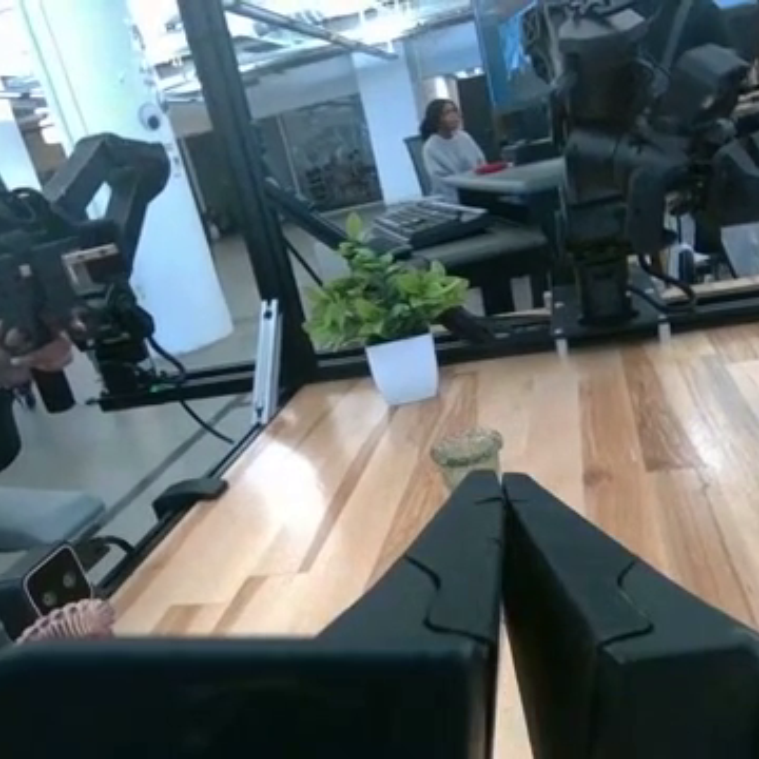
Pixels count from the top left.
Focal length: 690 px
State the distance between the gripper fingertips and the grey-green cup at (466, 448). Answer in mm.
249 mm
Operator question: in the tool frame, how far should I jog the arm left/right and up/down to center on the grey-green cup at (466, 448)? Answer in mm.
5 mm right, then 101 mm down
